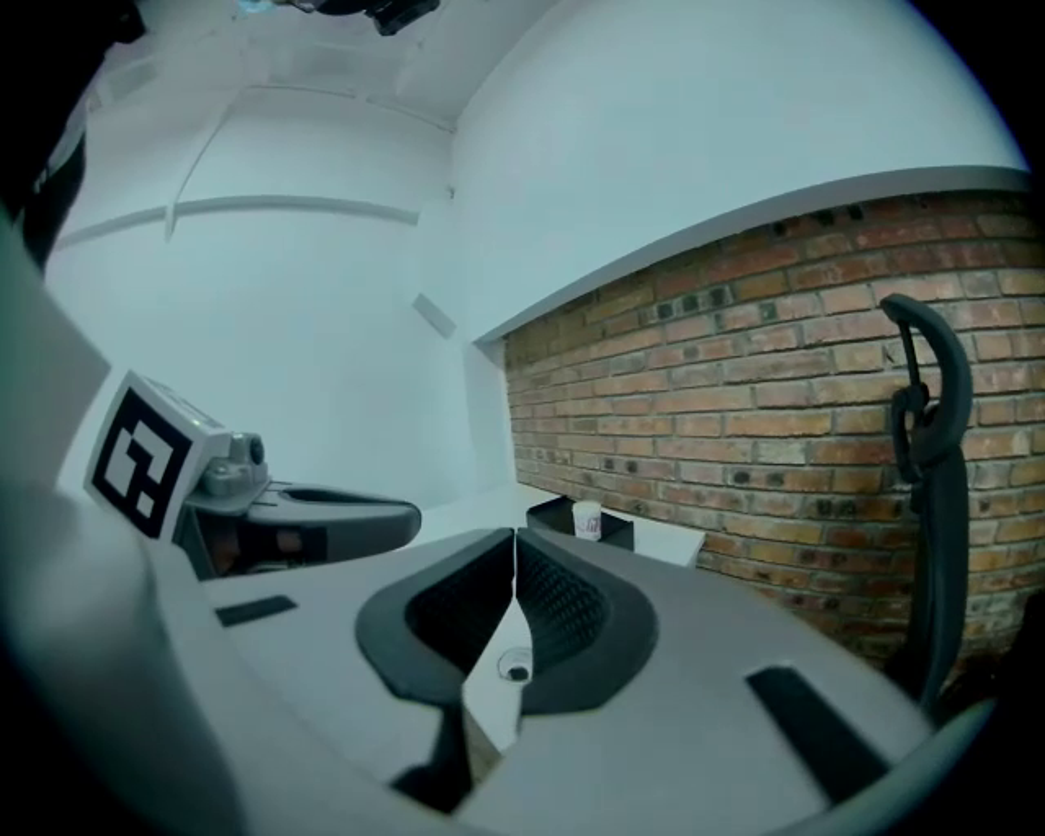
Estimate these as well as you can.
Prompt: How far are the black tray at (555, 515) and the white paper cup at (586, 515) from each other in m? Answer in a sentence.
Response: The distance of the black tray at (555, 515) from the white paper cup at (586, 515) is about 0.183 metres.

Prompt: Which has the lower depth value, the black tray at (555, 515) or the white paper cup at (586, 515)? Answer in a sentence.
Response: Of the black tray at (555, 515) and the white paper cup at (586, 515), the camera is closer to the white paper cup.

